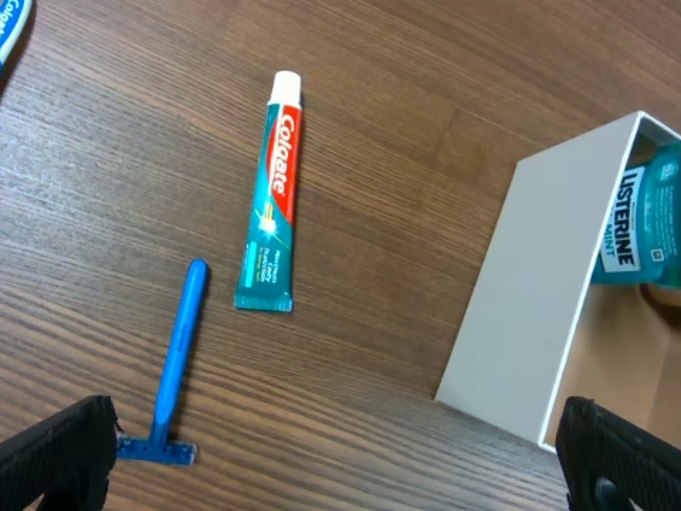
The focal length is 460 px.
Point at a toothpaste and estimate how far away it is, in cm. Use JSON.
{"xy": [264, 281], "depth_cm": 27.0}
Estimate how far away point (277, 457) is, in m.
0.274
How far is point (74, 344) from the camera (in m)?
0.249
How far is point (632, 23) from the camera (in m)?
0.389
